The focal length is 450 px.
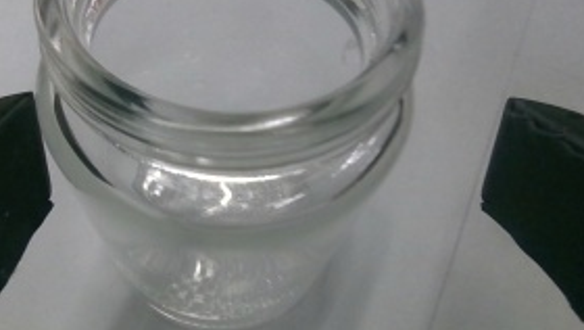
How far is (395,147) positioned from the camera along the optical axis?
183mm

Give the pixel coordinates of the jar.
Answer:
(230, 113)

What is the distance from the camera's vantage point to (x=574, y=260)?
78mm

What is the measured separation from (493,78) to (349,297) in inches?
5.01

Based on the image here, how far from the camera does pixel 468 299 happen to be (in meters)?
0.159

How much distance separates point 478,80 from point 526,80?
0.076 ft

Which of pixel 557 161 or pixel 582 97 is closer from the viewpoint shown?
pixel 557 161

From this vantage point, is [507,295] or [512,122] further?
[507,295]

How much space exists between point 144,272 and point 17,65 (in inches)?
4.43

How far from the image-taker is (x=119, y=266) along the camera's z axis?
0.144 metres

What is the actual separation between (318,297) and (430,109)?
98 millimetres

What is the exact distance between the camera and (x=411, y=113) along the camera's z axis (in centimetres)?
19.4

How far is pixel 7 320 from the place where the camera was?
0.131 metres

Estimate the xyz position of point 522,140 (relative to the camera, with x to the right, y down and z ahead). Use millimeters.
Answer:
(40, -4, 84)

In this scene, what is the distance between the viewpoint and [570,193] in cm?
7.7

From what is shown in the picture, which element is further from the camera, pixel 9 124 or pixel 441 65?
pixel 441 65

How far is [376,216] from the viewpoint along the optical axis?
0.558 feet

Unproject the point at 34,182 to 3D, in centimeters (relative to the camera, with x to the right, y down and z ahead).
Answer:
(-4.7, 0.3, 7.7)
